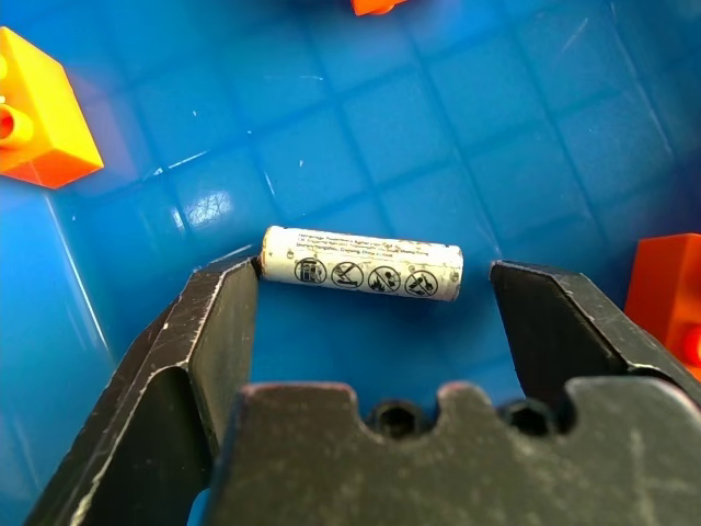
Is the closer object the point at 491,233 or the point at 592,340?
the point at 592,340

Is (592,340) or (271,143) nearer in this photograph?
(592,340)

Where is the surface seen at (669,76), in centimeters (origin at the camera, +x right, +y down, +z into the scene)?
(8.2, -4.7, 10.8)

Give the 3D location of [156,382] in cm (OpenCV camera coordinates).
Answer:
(-2.6, 1.7, 6.0)

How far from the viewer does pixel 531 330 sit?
86mm

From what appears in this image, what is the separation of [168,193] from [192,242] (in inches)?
0.54

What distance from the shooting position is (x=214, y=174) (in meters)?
0.11

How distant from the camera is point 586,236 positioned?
0.352 feet

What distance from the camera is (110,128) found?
107mm

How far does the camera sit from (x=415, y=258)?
0.319 feet

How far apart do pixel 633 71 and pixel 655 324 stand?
0.06 metres

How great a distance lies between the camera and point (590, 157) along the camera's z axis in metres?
0.11

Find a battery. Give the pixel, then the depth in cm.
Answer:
[364, 266], 9.7 cm

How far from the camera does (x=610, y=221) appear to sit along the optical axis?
10.7cm

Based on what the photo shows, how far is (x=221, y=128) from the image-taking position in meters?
0.11

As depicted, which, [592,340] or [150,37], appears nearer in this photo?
[592,340]

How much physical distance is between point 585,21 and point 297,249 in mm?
93

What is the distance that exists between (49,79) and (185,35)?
0.03 m
